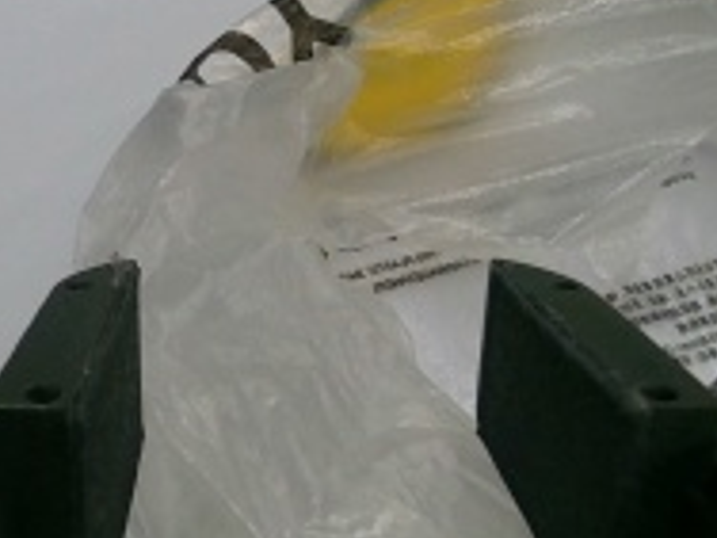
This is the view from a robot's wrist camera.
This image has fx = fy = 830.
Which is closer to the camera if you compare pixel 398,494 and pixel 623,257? pixel 398,494
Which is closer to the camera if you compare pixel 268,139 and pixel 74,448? pixel 74,448
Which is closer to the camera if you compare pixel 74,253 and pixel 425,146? pixel 74,253
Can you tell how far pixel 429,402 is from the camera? ~20.5 cm
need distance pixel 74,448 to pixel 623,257 ~21.7 cm
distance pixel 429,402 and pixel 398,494 ~2.7 cm
